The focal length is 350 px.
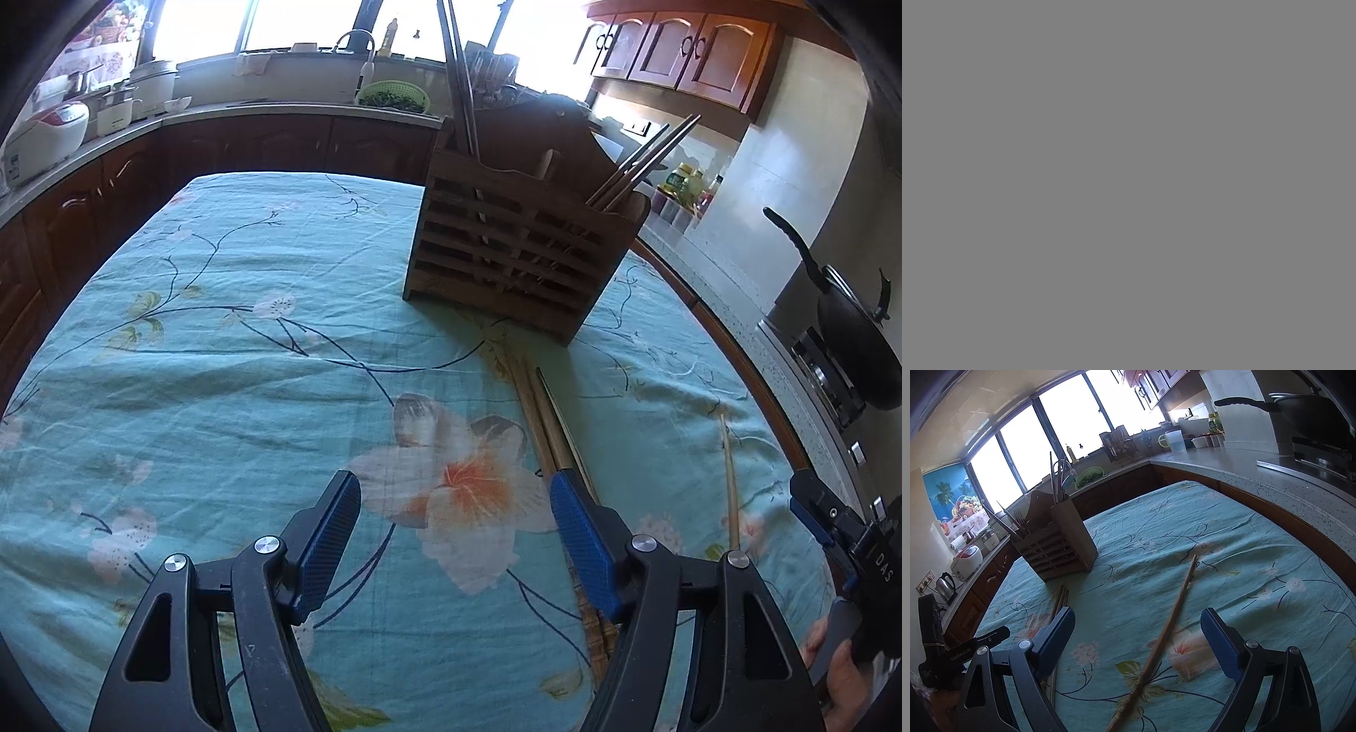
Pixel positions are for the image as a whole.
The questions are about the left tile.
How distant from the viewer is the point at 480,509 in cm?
18.4

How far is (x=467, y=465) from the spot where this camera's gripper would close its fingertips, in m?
0.07

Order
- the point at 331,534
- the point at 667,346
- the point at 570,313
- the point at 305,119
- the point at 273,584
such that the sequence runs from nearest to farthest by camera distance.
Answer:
the point at 273,584 < the point at 331,534 < the point at 570,313 < the point at 667,346 < the point at 305,119

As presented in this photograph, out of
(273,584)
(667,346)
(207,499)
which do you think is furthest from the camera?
(667,346)

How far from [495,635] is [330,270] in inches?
12.51

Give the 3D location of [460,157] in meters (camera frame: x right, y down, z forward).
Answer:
(0.007, -0.159, 0.214)

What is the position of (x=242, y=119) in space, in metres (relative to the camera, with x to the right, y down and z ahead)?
(-0.730, -0.929, 0.830)

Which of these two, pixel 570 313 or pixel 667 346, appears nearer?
pixel 570 313

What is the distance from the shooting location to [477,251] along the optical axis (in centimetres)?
26.4

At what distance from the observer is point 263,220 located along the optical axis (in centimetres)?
35.1

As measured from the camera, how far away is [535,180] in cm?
21.7

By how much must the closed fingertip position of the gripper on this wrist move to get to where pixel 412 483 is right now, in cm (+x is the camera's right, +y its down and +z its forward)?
(-2.0, 1.7, 5.5)

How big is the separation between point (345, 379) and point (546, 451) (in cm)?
13.8

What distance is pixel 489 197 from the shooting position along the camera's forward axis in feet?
0.77

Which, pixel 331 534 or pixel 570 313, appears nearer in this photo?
pixel 331 534

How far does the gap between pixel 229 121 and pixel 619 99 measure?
1.75m

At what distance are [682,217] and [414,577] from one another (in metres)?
1.29

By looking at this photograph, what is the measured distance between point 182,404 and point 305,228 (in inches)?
10.51

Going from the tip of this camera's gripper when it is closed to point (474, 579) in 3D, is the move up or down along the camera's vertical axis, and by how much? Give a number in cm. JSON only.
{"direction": "down", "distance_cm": 5.9}

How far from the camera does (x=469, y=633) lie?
13.5 centimetres

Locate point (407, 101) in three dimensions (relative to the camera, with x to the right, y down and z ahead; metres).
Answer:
(-0.183, -1.215, 1.171)

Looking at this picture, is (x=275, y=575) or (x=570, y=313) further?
(x=570, y=313)

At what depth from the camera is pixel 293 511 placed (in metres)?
0.15

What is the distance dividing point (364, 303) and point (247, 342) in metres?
0.10

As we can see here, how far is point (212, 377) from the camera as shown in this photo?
0.19m

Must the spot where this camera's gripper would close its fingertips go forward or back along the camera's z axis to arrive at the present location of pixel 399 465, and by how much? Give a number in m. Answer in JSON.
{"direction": "forward", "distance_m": 0.061}

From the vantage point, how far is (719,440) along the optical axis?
28.6 cm
